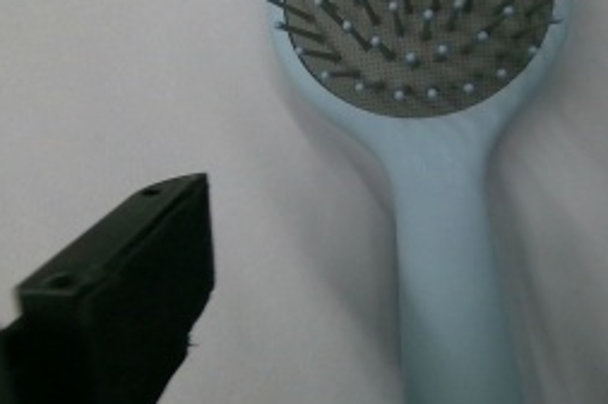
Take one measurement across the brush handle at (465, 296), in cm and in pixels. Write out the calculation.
True span ≈ 2.2 cm
Edge pixels: (403, 301), (501, 294)
Span in pixels = √((501 − 403)² + (301 − 294)²) = 98 px
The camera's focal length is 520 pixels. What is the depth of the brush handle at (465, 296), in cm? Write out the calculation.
Depth = focal length × true span ÷ span in pixels = 520 × 2.2 ÷ 98 = 11.7 cm
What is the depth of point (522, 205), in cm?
13.1
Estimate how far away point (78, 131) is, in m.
0.146
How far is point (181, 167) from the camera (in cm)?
14.1
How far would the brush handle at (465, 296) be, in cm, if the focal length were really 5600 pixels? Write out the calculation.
Depth = focal length × true span ÷ span in pixels = 5600 × 2.2 ÷ 98 = 125.7 cm
